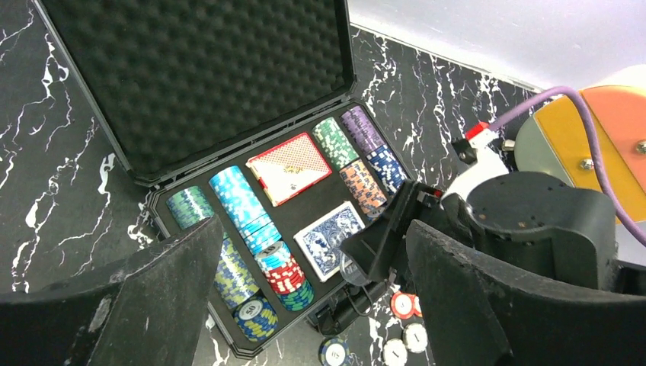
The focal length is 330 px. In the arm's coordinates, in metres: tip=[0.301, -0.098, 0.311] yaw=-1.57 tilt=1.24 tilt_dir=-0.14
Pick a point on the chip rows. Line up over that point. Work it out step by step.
Chip rows: pixel (364, 187)
Going straight down, the gripper lands at: (233, 268)
Gap right in the image ≈ 0.161 m
Gap up in the image ≈ 0.111 m
Image right, in the arm's axes = (cos(yaw), sin(yaw)) = (cos(-1.57), sin(-1.57)) = (0.001, -1.000)
Image up, in the arm's axes = (-sin(yaw), cos(yaw)) = (1.000, 0.001)
Move = gap right * image right + gap up * image up = 0.161 * (0.001, -1.000) + 0.111 * (1.000, 0.001) = (0.111, -0.161) m
Goal = tip + move = (0.301, -0.098) + (0.111, -0.161) = (0.412, -0.259) m
Length of the move = sqrt(0.111^2 + (-0.161)^2) = 0.196 m
Lined up to begin with (within 0.02 m)? 0.196 >= 0.02, so no
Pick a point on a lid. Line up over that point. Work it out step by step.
Lid: pixel (198, 76)
Going straight down, the gripper lands at: (233, 268)
Gap right in the image ≈ -0.061 m
Gap up in the image ≈ 0.205 m
Image right, in the arm's axes = (cos(yaw), sin(yaw)) = (cos(-1.57), sin(-1.57)) = (0.001, -1.000)
Image up, in the arm's axes = (-sin(yaw), cos(yaw)) = (1.000, 0.001)
Move = gap right * image right + gap up * image up = -0.061 * (0.001, -1.000) + 0.205 * (1.000, 0.001) = (0.205, 0.061) m
Goal = tip + move = (0.301, -0.098) + (0.205, 0.061) = (0.506, -0.037) m
Length of the move = sqrt(0.205^2 + 0.061^2) = 0.214 m
Lined up to begin with (within 0.02 m)? 0.214 >= 0.02, so no
